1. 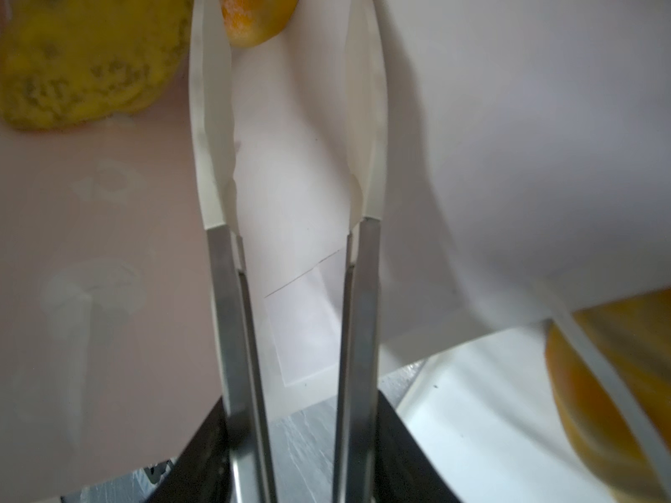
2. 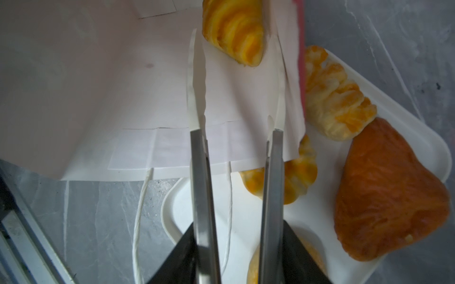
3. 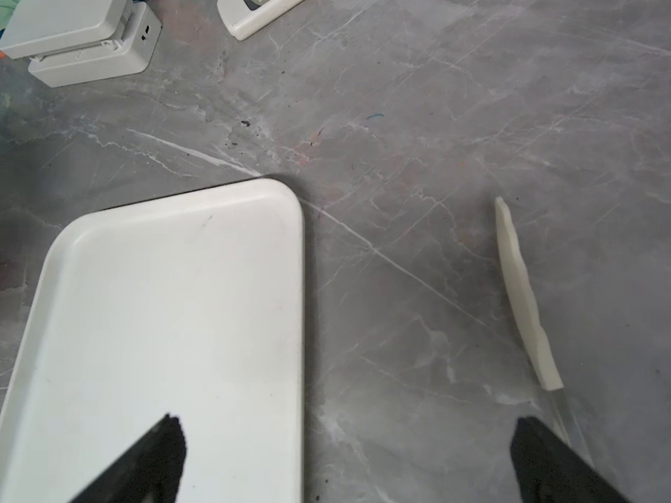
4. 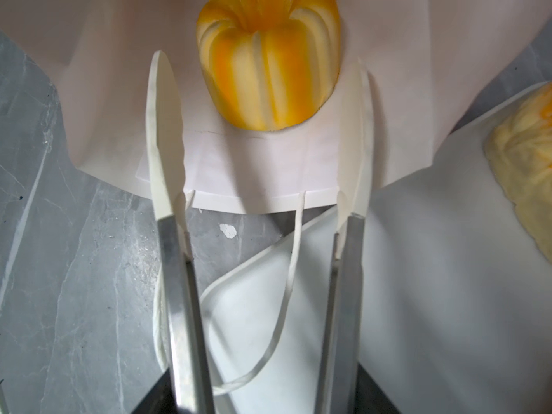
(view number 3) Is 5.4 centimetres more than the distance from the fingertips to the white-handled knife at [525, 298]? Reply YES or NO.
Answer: NO
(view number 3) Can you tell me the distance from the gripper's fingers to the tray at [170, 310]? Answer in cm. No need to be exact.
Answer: That's about 20 centimetres.
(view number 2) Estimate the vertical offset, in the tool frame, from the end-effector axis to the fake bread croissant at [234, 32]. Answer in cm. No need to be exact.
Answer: Estimate: 11 centimetres up.
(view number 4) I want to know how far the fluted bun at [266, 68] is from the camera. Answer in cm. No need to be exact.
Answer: 13 centimetres.
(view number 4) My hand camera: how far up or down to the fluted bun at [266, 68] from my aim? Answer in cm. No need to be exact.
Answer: Estimate: 9 centimetres up.
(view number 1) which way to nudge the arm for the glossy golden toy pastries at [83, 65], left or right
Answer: The glossy golden toy pastries at [83, 65]? left.
